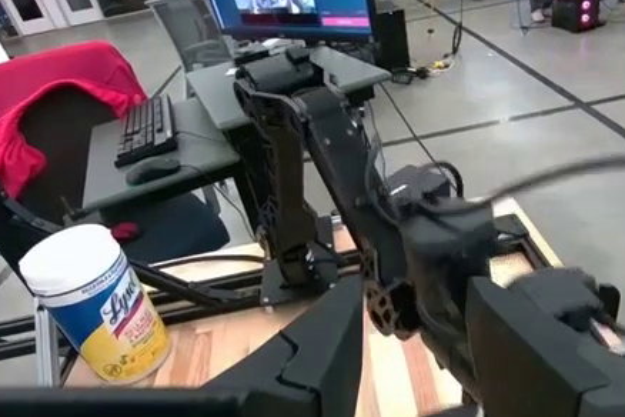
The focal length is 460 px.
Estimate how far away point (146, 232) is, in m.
1.52
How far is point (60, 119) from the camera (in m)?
1.45
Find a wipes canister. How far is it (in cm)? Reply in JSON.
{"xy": [93, 307], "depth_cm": 57.3}
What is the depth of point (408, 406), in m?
0.56
